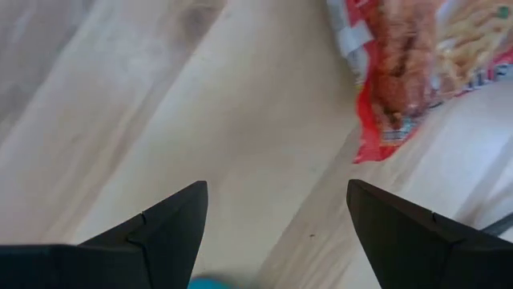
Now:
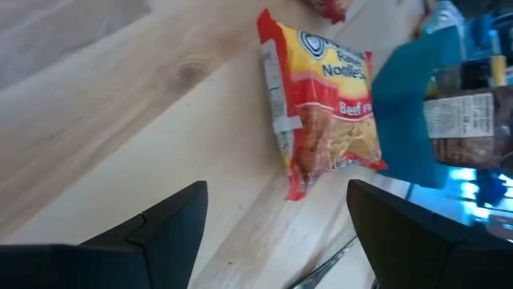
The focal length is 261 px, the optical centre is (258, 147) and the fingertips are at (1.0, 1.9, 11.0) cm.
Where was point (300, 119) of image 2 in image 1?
[366, 25]
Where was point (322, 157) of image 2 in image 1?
[427, 80]
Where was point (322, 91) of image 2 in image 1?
out of view
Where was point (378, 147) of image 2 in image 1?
out of view
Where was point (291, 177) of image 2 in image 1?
[362, 127]
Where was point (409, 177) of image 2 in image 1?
out of view
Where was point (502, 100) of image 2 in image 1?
out of view
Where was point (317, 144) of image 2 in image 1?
[407, 60]
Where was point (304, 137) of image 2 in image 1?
[379, 55]
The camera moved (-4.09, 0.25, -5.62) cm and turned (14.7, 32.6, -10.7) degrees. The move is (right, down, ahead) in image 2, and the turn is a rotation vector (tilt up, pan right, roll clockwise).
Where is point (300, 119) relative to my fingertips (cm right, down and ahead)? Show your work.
Same point in image 1: (366, 25)
Lens distortion: small
Without the rotation = (366, 25) rotated by (-14.7, -32.6, 10.7) degrees = (221, 112)
Parallax in x = 221 - 300 = -79 px
Pixels from centre = 221 - 258 = -37 px
Depth = (focal length × move right - pixels from centre × move ahead) / parallax = (261 × (-4.09) - (-37) × (-5.62)) / (-79) = (-1067.49 - 207.94) / (-79) = -1275.43 / (-79) = 16.1 cm
Right of the camera = (x - centre x) × depth / focal length = (300 - 258) × 16.1 / 261 = 2.6 cm
Down from the camera = (y - centre y) × depth / focal length = (119 - 147) × 16.1 / 261 = -1.7 cm
From the fingertips = (right, down, depth) - fingertips = (2.6, -1.7, 16.1) - (1.0, 1.9, 11.0) = (1.6, -3.6, 5.1) cm
Between the fingers? no
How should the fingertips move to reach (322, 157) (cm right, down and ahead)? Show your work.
Same point in image 1: (427, 80)
Lens distortion: small
Without the rotation = (427, 80) rotated by (-14.7, -32.6, 10.7) degrees = (260, 169)
Parallax in x = 260 - 322 = -62 px
Pixels from centre = 260 - 258 = 2 px
Depth = (focal length × move right - pixels from centre × move ahead) / parallax = (261 × (-4.09) - 2 × (-5.62)) / (-62) = (-1067.49 - (-11.24)) / (-62) = -1056.25 / (-62) = 17.0 cm
Right of the camera = (x - centre x) × depth / focal length = (322 - 258) × 17.0 / 261 = 4.2 cm
Down from the camera = (y - centre y) × depth / focal length = (157 - 147) × 17.0 / 261 = 0.7 cm
From the fingertips = (right, down, depth) - fingertips = (4.2, 0.7, 17.0) - (1.0, 1.9, 11.0) = (3.2, -1.2, 6.0) cm
Between the fingers? no
